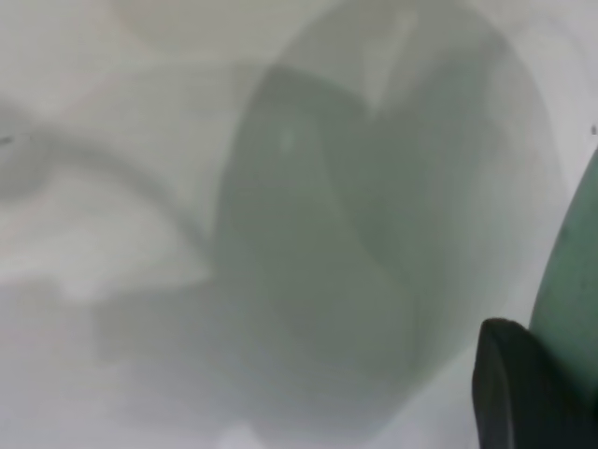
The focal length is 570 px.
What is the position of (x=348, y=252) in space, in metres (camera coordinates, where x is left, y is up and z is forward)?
(-0.015, -0.007, 0.205)

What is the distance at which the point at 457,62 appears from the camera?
236mm

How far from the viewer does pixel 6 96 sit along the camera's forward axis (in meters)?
0.14

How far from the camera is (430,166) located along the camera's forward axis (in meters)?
0.23

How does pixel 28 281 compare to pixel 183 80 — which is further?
pixel 183 80

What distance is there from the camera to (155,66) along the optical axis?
0.16 meters

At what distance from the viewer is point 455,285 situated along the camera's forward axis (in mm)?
244

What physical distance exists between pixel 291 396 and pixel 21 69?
0.13 metres

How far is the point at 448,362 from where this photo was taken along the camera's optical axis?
0.24m

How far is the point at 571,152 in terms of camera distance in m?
0.30

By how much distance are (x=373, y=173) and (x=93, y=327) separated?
110 millimetres

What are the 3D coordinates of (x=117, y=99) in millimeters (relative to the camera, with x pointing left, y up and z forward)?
(50, 35, 152)

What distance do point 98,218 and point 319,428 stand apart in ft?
0.35

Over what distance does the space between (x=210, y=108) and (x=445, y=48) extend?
0.11 metres

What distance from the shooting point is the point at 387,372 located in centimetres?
22.2

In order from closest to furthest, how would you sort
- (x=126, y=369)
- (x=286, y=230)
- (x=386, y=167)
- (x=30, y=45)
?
(x=30, y=45) < (x=126, y=369) < (x=286, y=230) < (x=386, y=167)

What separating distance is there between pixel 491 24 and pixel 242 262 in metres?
0.16

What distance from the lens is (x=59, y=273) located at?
0.478 feet

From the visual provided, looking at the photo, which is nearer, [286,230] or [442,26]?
[286,230]

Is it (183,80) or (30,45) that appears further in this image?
(183,80)

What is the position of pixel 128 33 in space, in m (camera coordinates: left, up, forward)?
(0.047, 0.052, 0.153)

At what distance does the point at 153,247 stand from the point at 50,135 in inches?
1.54

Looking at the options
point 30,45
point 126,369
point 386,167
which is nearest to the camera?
point 30,45
